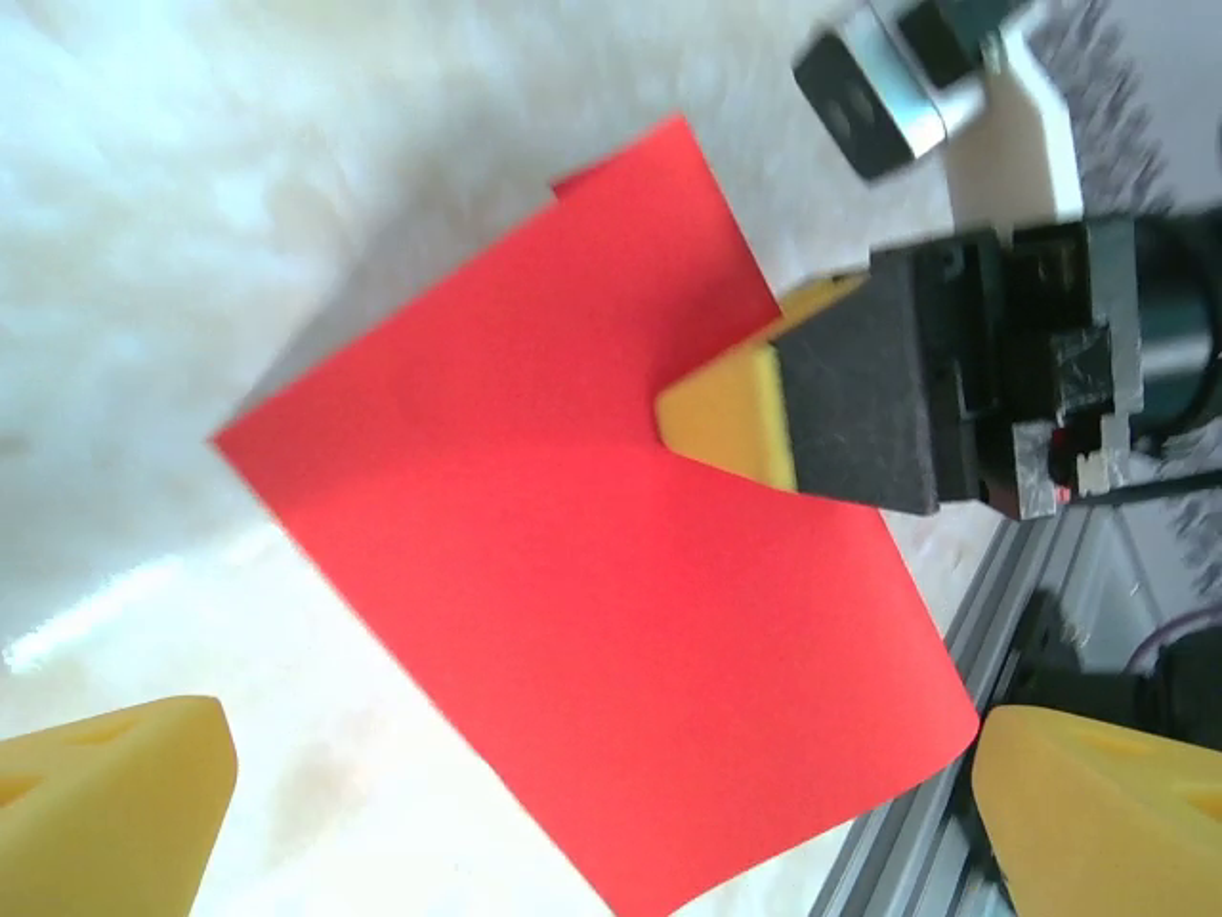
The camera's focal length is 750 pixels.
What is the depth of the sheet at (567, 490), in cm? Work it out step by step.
Physical span ≈ 18.3 cm
Edges: (448, 277), (772, 856)
Span in pixels = sqrt((772 - 448)^2 + (856 - 277)^2) = 663 px
Depth = focal length * physical span / span in pixels = 750 * 18.3 / 663 = 20.7 cm
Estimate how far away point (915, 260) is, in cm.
15.6
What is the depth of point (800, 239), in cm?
38.1
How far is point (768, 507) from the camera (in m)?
0.196
